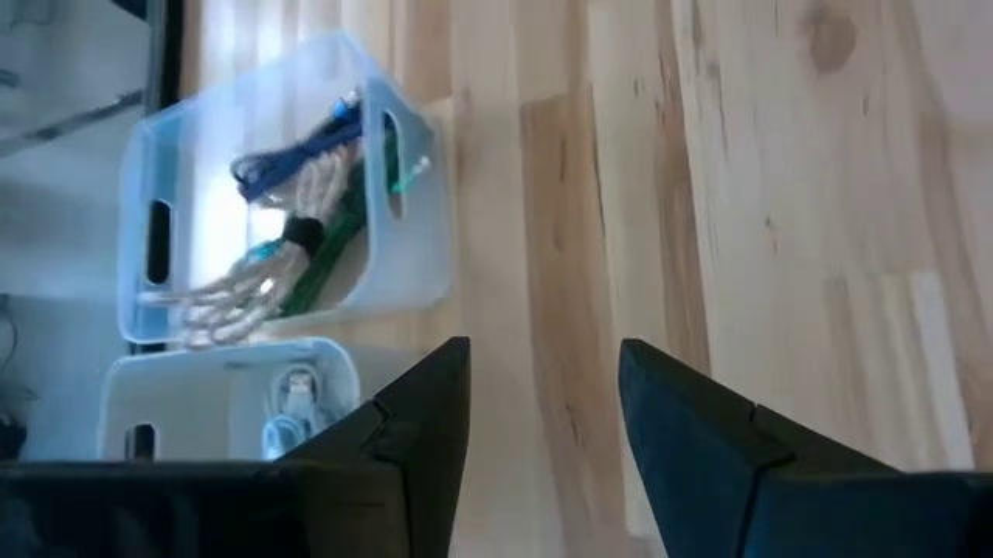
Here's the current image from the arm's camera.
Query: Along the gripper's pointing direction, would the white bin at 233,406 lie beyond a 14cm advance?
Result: Yep
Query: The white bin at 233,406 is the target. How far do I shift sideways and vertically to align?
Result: 20.0cm left; 14.8cm down
